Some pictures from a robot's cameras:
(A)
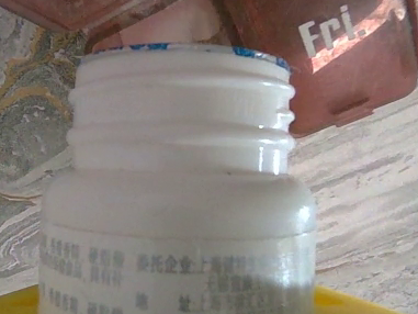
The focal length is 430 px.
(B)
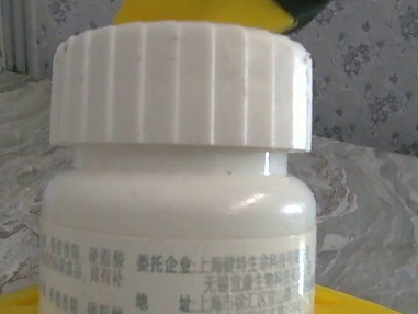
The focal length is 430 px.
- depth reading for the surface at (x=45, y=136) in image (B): 50.8 cm.
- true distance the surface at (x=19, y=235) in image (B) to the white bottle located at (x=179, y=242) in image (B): 35.6 cm.
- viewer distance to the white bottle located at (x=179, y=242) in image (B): 4.9 cm.
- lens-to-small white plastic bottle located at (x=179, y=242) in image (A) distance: 5.2 cm.
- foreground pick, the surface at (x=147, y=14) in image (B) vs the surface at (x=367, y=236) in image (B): The surface at (x=147, y=14) in image (B).
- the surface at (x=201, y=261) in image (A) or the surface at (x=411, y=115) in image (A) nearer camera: The surface at (x=201, y=261) in image (A).
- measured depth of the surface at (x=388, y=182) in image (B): 54.3 cm.
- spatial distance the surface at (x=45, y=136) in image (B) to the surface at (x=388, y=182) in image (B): 41.8 cm.
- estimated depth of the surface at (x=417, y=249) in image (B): 43.8 cm.
